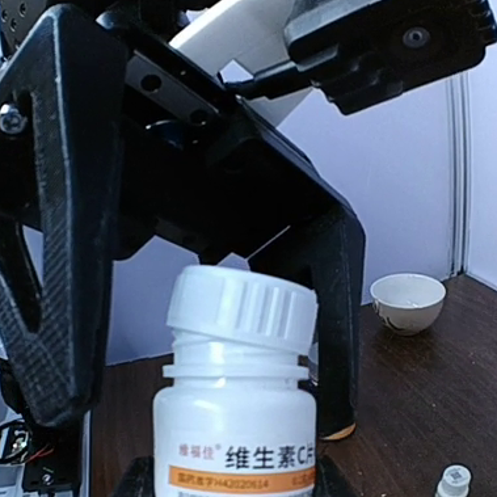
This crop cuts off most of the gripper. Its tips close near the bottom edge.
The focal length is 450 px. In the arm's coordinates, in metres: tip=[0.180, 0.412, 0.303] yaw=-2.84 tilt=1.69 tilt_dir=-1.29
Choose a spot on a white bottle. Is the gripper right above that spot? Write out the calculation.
White bottle: at (234, 421)
Where the gripper would land: (237, 480)
Error right in the picture ≈ 0.003 m
Error up in the picture ≈ -0.014 m (measured parallel to the ground, though from here the point appears above the landing spot)
Picture right, in the arm's axes = (cos(yaw), sin(yaw)) = (cos(-2.84), sin(-2.84)) = (-0.955, -0.297)
Picture up, in the arm's axes = (-sin(yaw), cos(yaw)) = (0.297, -0.955)
Move = error right · picture right + error up · picture up = 0.003 · (-0.955, -0.297) + (-0.014) · (0.297, -0.955) = (-0.007, 0.012) m
New position = tip + move = (0.180, 0.412) + (-0.007, 0.012) = (0.173, 0.424) m
Length of the move = √((-0.007)² + 0.012²) = 0.014 m
Lined up (within 0.02 m)? 0.014 < 0.02, so yes
